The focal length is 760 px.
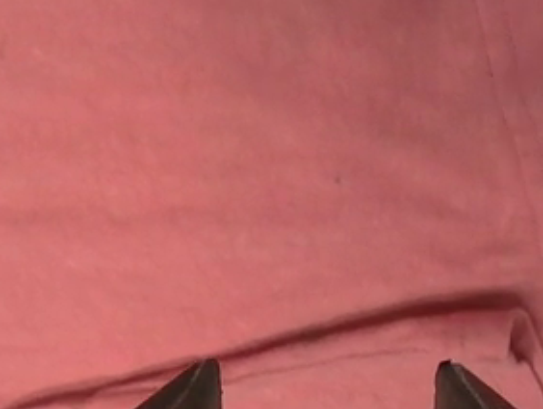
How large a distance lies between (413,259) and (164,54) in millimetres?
89

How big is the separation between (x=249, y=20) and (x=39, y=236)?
0.111 metres

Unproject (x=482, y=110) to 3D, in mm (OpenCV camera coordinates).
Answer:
(52, -23, 186)

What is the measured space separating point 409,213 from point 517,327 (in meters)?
0.050

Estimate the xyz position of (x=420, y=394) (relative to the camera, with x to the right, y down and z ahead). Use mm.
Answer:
(52, 66, 255)

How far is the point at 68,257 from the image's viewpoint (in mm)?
257

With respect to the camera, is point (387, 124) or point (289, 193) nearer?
point (387, 124)

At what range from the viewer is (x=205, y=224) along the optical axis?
232mm

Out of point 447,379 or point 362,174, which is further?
point 362,174

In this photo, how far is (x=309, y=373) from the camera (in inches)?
10.46

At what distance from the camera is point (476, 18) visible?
0.174 m

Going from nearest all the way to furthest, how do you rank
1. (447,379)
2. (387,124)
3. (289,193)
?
(447,379), (387,124), (289,193)

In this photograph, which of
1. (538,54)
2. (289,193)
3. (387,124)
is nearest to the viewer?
(538,54)

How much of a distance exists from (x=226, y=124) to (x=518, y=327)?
104mm

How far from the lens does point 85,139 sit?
22.4 centimetres

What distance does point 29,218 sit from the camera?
25.0cm

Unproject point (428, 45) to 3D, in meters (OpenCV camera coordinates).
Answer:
(0.037, -0.037, 0.181)

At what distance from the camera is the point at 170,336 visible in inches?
10.68

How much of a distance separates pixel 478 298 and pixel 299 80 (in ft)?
0.277

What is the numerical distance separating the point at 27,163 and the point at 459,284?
0.134 metres

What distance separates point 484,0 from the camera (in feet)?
0.563

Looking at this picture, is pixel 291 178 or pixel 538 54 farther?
pixel 291 178

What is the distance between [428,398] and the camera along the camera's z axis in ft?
0.839
